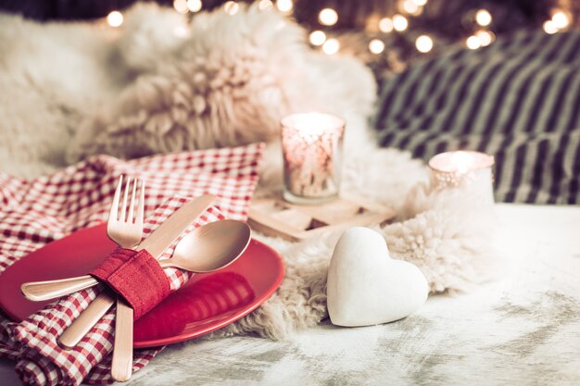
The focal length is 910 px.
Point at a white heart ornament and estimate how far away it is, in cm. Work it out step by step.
Position in the image: (371, 281)
Opposite edges: (333, 255), (413, 311)
Size in pixels = √((413 − 333)² + (311 − 255)²) = 98 px
Actual size ≈ 8.3 cm
Distance from the camera = focal length × actual size ÷ size in pixels = 910 × 8.3 ÷ 98 = 77.1 cm
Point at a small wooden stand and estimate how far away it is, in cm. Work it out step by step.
Position in the image: (314, 217)
Opposite edges: (247, 222), (394, 213)
Size in pixels = √((394 − 247)² + (222 − 213)²) = 147 px
Actual size ≈ 15.8 cm
Distance from the camera = focal length × actual size ÷ size in pixels = 910 × 15.8 ÷ 147 = 97.8 cm
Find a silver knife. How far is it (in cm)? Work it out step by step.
Position in the image: (153, 248)
Opposite edges: (62, 344), (207, 194)
Size in pixels = √((207 − 62)² + (344 − 194)²) = 209 px
Actual size ≈ 17.8 cm
Distance from the camera = focal length × actual size ÷ size in pixels = 910 × 17.8 ÷ 209 = 77.5 cm
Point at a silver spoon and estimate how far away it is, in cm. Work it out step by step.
Position in the image: (185, 256)
Opposite edges: (24, 295), (250, 236)
Size in pixels = √((250 − 24)² + (295 − 236)²) = 234 px
Actual size ≈ 20.0 cm
Distance from the camera = focal length × actual size ÷ size in pixels = 910 × 20.0 ÷ 234 = 77.8 cm
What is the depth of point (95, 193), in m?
1.005
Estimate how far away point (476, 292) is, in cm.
82.3
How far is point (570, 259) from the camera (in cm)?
87.7
